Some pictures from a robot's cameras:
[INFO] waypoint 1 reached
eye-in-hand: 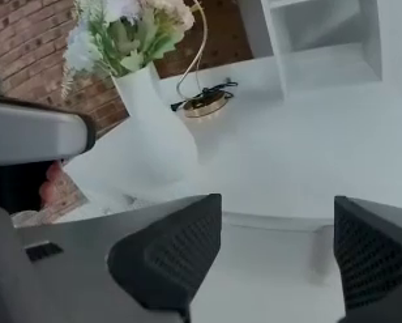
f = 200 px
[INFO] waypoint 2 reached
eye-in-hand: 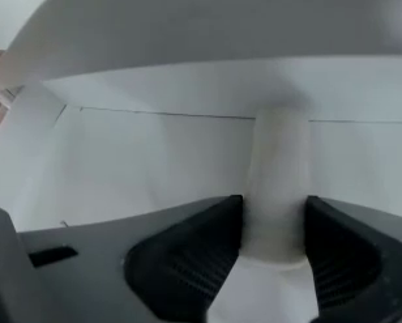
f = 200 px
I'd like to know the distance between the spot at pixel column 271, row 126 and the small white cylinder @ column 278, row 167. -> 2.4 cm.
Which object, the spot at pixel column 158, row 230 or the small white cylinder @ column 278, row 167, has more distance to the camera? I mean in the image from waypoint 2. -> The small white cylinder @ column 278, row 167.
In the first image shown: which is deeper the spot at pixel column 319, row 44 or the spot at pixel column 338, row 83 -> The spot at pixel column 319, row 44.
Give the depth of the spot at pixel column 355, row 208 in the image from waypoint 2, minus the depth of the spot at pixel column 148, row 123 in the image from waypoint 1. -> -27.3 cm.
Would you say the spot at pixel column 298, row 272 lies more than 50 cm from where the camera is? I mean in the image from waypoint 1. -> No.
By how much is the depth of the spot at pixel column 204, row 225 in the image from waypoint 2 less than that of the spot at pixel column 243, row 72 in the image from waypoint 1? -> 63.9 cm.
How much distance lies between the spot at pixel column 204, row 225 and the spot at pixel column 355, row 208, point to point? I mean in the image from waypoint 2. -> 6.7 cm.
